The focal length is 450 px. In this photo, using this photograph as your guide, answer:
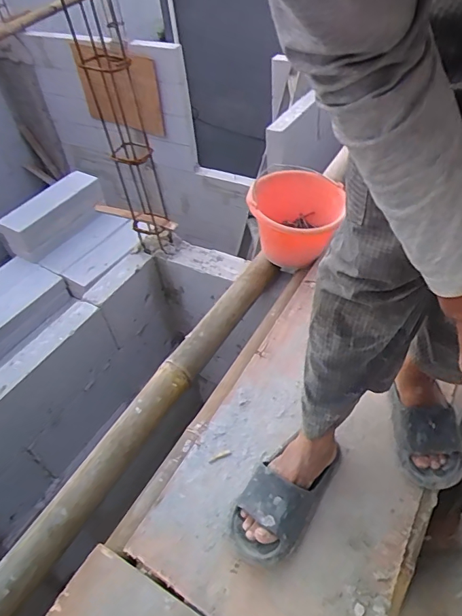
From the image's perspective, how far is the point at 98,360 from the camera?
1.32 metres

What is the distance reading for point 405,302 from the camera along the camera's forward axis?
0.54 metres

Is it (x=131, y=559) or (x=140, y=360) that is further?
(x=140, y=360)

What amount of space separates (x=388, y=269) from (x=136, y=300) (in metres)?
1.03

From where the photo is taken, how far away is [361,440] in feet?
2.67

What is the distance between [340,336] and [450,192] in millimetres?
276

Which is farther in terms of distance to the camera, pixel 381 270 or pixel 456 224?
pixel 381 270

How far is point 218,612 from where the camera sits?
2.128ft

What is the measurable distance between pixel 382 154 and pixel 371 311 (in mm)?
237

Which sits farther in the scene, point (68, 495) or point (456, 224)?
point (68, 495)

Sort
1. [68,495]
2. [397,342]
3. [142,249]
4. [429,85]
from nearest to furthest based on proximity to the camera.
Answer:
[429,85] → [397,342] → [68,495] → [142,249]

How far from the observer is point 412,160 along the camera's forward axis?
31.2 centimetres

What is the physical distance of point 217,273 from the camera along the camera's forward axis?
4.206 ft

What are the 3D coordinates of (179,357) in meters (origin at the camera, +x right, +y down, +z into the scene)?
(-0.111, 0.107, 0.969)

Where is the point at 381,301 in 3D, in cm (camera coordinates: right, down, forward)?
(17.0, -0.7, 50.4)

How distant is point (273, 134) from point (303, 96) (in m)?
0.21

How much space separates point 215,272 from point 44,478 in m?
0.79

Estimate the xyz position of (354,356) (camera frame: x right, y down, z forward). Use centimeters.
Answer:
(16.4, 6.5, 59.4)

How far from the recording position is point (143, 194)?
122.6cm

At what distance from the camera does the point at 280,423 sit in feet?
2.80

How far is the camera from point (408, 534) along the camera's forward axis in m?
0.71

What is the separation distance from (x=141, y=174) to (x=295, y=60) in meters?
0.93

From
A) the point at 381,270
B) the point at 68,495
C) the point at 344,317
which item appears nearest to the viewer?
the point at 381,270
